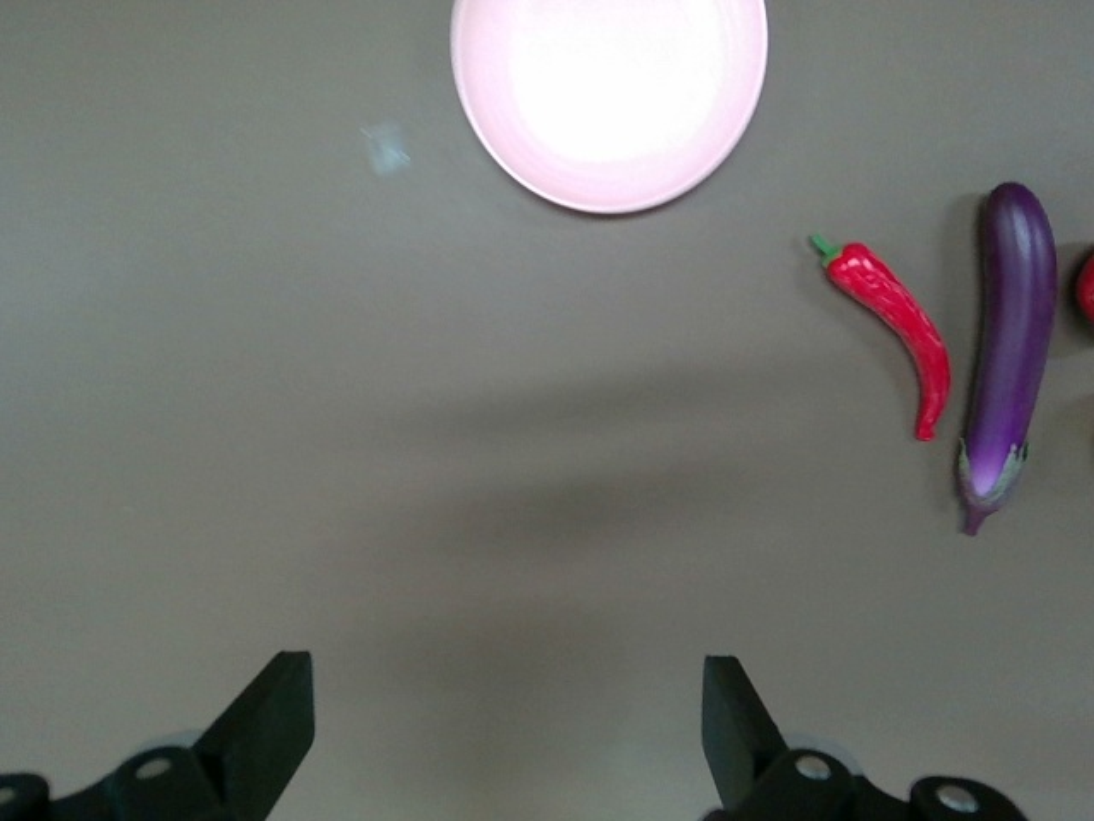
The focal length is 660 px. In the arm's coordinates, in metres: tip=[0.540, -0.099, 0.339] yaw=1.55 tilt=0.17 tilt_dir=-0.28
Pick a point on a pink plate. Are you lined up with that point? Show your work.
Pink plate: pixel (609, 96)
Spot straight below the gripper: (557, 388)
Gap right in the image ≈ 0.038 m
Gap up in the image ≈ 0.198 m
Image right, in the arm's axes = (cos(yaw), sin(yaw)) = (cos(1.55), sin(1.55)) = (0.021, 1.000)
Image up, in the arm's axes = (-sin(yaw), cos(yaw)) = (-1.000, 0.021)
Move = gap right × image right + gap up × image up = 0.038 × (0.021, 1.000) + 0.198 × (-1.000, 0.021) = (-0.197, 0.042) m
Target = tip + move = (0.540, -0.099) + (-0.197, 0.042) = (0.343, -0.057) m
Distance to move = √((-0.197)² + 0.042²) = 0.201 m
Lined up (within 0.02 m)? 0.201 ≥ 0.02, so no
